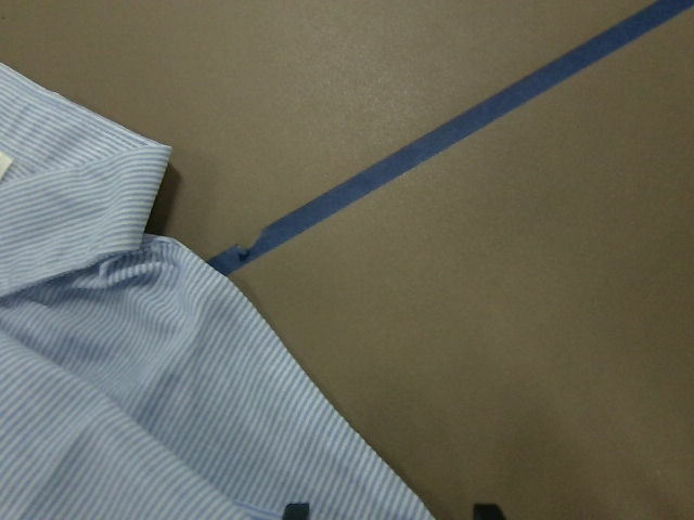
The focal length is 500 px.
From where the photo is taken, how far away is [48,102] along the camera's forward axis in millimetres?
231

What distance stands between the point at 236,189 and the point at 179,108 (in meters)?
0.051

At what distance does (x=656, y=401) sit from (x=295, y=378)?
0.398 feet

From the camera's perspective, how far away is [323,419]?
6.67 inches

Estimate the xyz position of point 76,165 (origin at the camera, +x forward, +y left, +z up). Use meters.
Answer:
(0.212, 0.115, 0.040)

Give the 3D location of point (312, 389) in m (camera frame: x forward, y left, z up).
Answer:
(0.174, 0.012, -0.046)

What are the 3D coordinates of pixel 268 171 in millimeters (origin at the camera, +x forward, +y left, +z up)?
(209, 33, 36)

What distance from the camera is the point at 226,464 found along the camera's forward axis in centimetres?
17.2

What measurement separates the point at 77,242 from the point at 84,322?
0.032 meters

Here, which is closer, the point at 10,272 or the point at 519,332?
the point at 519,332

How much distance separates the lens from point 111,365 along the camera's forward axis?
18.8 centimetres

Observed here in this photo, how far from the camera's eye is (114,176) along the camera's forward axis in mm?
205

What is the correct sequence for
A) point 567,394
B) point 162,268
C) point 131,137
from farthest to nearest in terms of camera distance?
1. point 131,137
2. point 162,268
3. point 567,394

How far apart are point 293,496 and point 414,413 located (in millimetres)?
49

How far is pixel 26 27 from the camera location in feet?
0.828

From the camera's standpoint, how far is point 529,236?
18.6 cm

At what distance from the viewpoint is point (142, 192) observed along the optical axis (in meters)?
0.201

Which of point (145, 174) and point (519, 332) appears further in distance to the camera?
point (145, 174)

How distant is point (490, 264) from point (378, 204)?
0.049 metres

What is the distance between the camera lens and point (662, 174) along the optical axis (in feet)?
0.610

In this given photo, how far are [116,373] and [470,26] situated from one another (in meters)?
0.201

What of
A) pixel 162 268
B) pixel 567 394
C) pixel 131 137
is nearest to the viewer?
pixel 567 394

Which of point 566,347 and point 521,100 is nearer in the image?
point 566,347
